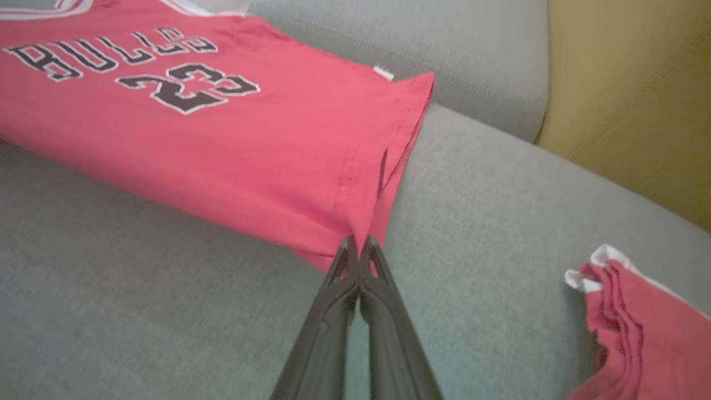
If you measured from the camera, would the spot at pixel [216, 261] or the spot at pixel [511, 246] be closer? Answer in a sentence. The spot at pixel [216, 261] is nearer the lens.
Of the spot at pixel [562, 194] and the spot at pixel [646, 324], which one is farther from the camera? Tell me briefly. Probably the spot at pixel [562, 194].
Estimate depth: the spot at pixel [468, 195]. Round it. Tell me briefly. 22 centimetres, roughly.
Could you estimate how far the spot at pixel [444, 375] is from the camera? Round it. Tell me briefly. About 15 centimetres from the camera.
